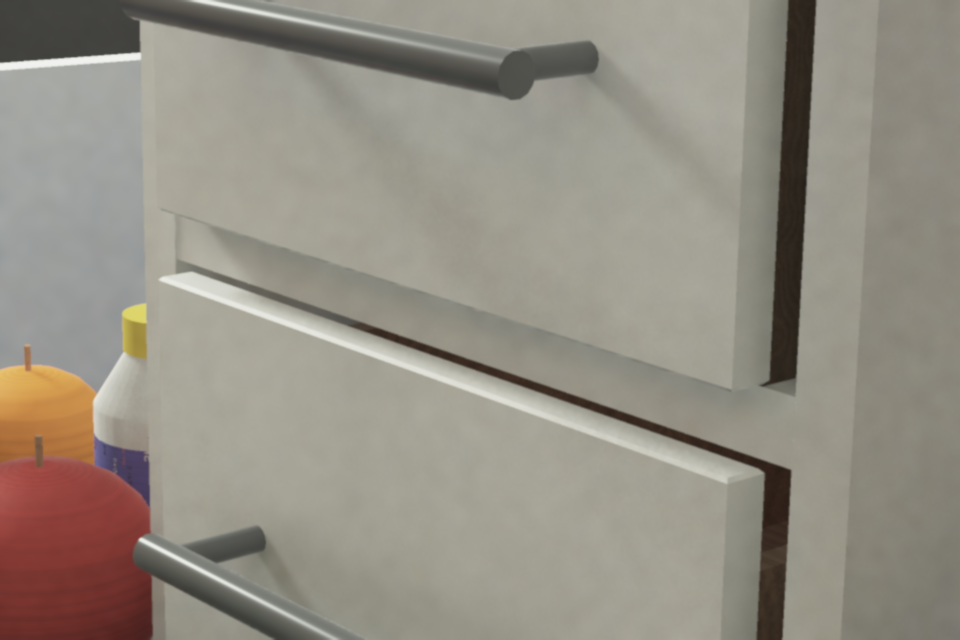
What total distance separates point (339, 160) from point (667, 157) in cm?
12.2

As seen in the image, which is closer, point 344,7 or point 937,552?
point 937,552

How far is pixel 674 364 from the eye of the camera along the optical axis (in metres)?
0.53

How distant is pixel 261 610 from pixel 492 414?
3.35 inches

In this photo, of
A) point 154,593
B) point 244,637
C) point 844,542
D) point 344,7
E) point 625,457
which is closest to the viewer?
point 844,542

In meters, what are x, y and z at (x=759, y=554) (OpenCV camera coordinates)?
(0.063, 0.053, 0.538)

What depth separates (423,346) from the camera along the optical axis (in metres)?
0.75

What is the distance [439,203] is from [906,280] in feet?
0.42

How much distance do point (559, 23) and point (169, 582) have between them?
0.20 metres

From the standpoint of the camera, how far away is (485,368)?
2.539 feet

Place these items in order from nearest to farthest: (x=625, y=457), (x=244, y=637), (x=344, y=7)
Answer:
(x=625, y=457) → (x=344, y=7) → (x=244, y=637)

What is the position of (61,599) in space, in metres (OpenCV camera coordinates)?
(-0.130, 0.087, 0.737)

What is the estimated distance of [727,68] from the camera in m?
0.51

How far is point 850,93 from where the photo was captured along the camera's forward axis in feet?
1.63

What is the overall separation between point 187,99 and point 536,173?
148mm

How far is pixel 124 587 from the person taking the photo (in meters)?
0.75

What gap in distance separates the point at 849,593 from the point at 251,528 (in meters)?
0.21

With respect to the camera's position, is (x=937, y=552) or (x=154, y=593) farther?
(x=154, y=593)

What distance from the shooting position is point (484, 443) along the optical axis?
59.0 cm

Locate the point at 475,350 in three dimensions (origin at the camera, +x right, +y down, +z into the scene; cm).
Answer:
(-0.1, 0.8, 60.6)

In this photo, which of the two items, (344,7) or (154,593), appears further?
(154,593)

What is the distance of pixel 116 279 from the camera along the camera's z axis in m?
1.27

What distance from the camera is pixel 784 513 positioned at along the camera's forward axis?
88.9 cm
